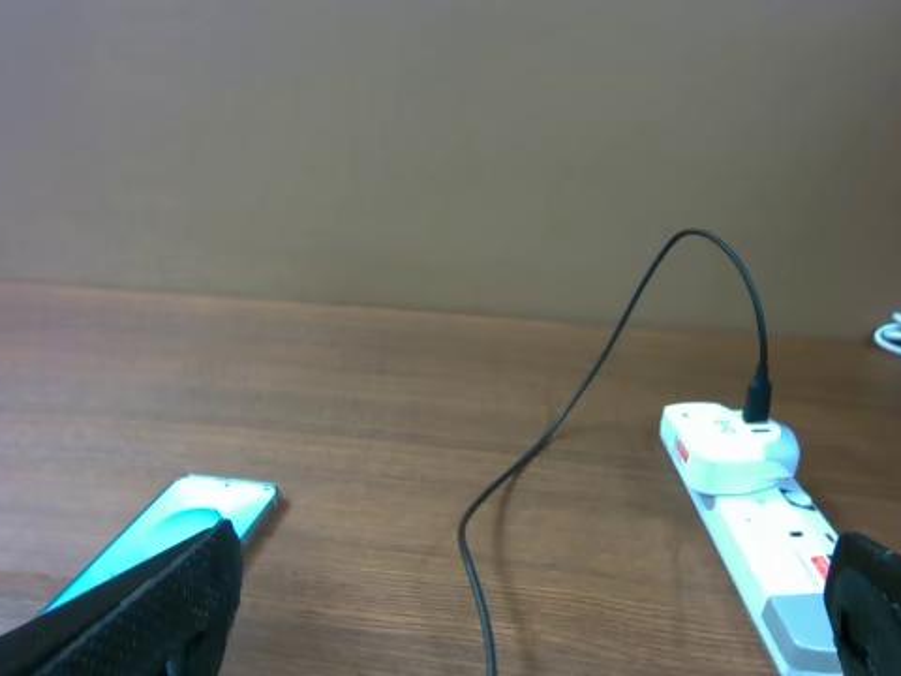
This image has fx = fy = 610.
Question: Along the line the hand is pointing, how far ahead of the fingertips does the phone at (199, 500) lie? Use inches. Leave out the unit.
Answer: 8.4

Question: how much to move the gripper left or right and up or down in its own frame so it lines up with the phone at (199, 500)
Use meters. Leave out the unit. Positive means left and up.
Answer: [0.200, -0.166]

